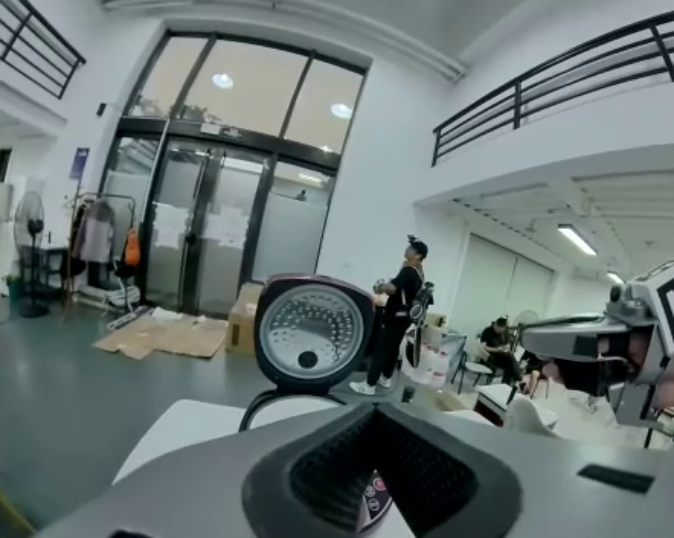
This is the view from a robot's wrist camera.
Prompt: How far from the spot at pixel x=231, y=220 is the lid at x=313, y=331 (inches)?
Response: 122.1

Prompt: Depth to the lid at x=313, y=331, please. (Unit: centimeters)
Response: 50.6

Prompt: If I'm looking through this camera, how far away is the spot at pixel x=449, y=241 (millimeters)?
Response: 3512

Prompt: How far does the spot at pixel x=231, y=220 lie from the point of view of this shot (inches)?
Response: 123.4

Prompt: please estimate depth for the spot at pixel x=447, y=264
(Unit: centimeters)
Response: 353.8

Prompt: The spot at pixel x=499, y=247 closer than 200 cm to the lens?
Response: no

